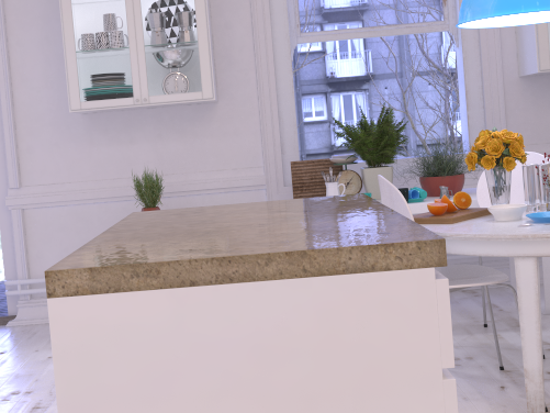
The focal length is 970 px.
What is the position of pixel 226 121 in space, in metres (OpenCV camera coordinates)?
(-0.29, -0.51, 5.81)

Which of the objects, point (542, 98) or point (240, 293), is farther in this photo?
point (542, 98)

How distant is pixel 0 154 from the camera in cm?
584

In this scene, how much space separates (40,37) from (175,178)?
1.17 metres

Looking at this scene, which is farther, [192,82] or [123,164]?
[123,164]

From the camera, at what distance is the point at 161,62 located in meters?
5.38

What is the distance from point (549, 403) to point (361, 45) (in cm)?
604

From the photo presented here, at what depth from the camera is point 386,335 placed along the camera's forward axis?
5.24 ft

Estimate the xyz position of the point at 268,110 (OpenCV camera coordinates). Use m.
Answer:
(-0.04, -0.57, 5.81)

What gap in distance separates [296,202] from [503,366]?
5.76 feet

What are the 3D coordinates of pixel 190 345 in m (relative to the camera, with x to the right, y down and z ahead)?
(-0.14, 0.23, 1.59)

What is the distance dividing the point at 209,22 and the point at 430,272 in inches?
159

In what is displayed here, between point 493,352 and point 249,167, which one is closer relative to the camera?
point 493,352

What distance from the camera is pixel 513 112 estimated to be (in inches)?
230

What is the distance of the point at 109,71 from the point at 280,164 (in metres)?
1.17

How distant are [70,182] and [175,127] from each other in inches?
28.0

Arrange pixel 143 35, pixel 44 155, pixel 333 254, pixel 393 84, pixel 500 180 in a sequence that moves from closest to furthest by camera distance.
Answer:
pixel 333 254 → pixel 500 180 → pixel 143 35 → pixel 44 155 → pixel 393 84

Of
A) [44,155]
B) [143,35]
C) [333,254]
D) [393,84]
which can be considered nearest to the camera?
[333,254]

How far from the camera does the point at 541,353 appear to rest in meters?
3.30

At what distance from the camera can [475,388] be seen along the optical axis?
3757 millimetres

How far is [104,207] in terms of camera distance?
5.84 meters

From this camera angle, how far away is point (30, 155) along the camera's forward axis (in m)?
5.80

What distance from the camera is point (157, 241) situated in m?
1.91
